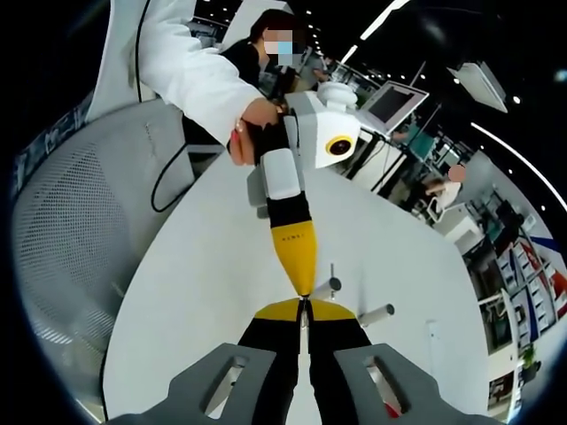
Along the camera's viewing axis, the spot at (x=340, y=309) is 9.1 centimeters out.
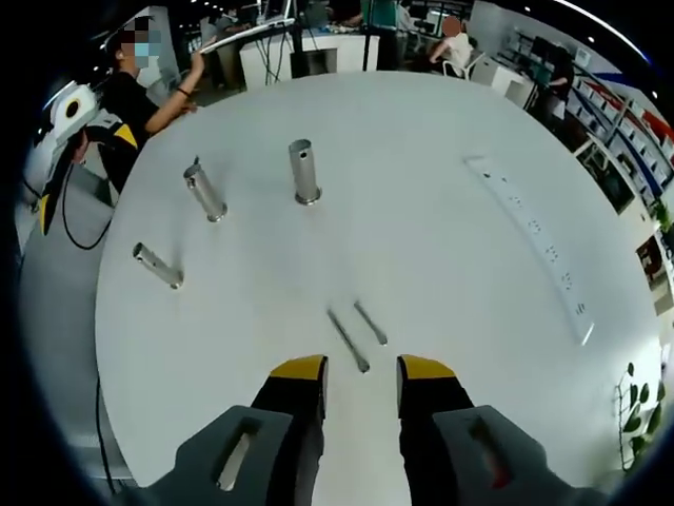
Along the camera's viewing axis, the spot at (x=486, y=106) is 41.2 centimeters out.
